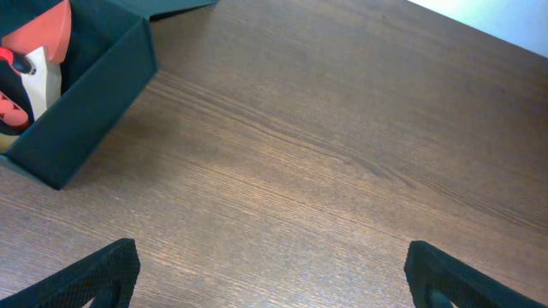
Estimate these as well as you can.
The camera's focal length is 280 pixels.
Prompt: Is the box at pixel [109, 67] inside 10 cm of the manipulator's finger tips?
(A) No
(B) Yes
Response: A

